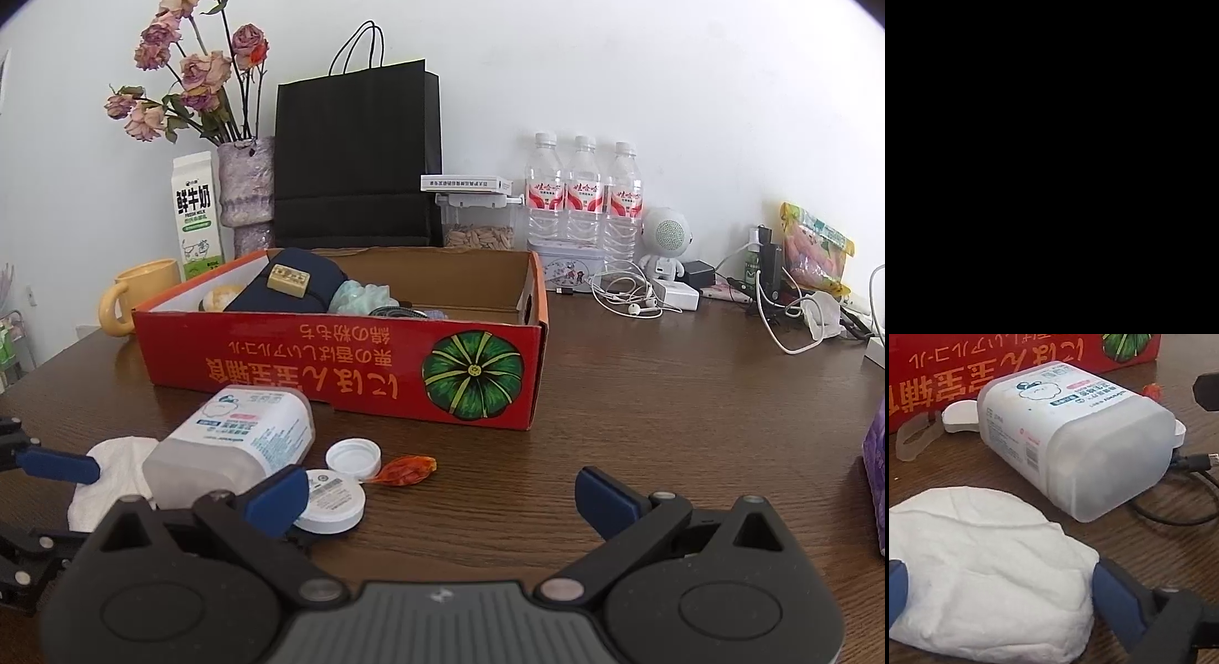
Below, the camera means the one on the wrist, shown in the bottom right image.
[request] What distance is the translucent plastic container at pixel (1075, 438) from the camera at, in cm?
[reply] 17.5 centimetres
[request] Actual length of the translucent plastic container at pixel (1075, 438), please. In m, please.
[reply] 0.095 metres
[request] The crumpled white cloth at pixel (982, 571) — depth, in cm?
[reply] 14.8 centimetres
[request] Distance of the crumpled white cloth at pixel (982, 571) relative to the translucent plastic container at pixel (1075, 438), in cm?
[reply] 6.7 centimetres
